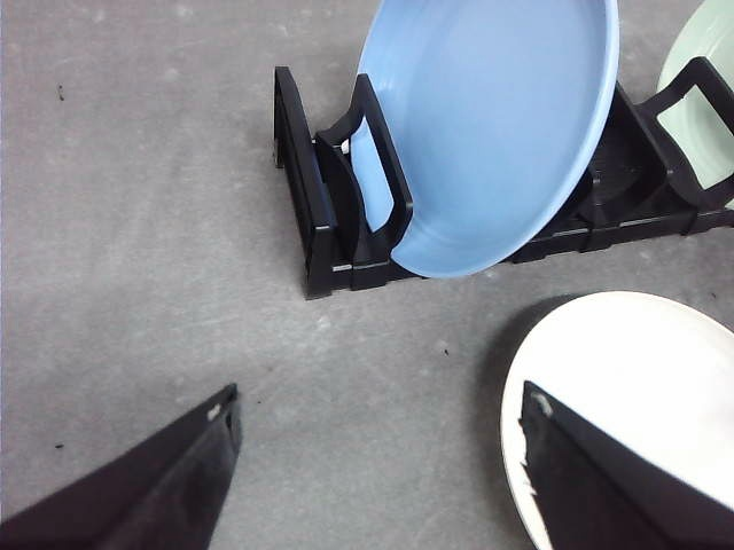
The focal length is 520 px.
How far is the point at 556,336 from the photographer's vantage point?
13.01 inches

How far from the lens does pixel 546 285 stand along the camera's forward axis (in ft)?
1.215

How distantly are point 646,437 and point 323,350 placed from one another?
20.5cm

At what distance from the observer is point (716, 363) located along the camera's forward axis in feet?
1.139

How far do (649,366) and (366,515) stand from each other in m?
0.208

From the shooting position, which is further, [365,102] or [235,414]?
[365,102]

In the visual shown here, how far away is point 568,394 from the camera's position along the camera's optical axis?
32.5 centimetres

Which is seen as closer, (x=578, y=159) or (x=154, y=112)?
(x=578, y=159)

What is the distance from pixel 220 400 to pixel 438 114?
0.265m

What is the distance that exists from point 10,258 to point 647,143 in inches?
15.72

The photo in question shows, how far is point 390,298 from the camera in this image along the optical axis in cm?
34.3

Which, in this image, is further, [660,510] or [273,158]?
[273,158]

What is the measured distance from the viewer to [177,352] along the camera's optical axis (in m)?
0.301

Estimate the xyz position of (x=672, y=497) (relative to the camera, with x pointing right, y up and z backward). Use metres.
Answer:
(0.044, -0.034, -0.079)

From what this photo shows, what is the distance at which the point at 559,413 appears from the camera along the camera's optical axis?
11.0 cm

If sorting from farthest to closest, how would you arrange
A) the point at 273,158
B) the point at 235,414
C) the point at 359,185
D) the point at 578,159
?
1. the point at 273,158
2. the point at 359,185
3. the point at 578,159
4. the point at 235,414

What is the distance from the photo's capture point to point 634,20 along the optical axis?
544mm

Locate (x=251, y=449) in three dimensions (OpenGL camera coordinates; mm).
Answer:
(-71, -95, -283)

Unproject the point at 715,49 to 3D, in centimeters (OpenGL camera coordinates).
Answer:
(26.5, 17.9, -41.5)

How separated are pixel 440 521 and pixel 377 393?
0.077 metres

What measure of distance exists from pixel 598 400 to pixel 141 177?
1.088 feet

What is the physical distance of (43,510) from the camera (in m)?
0.074

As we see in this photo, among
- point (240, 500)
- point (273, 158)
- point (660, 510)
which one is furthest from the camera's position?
point (273, 158)
